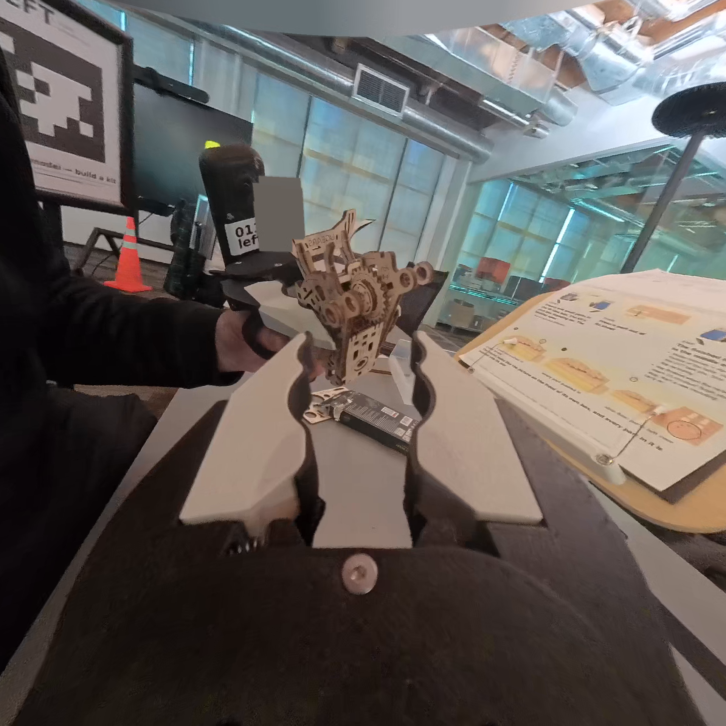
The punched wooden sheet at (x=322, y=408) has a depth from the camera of 581 millimeters.
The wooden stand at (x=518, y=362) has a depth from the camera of 432 millimeters.
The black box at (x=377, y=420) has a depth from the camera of 544 millimeters.
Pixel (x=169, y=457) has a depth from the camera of 73 millimeters.
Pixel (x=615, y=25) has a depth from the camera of 2160 millimeters.
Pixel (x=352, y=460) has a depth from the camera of 466 millimeters.
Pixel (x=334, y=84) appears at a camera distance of 3695 millimeters.
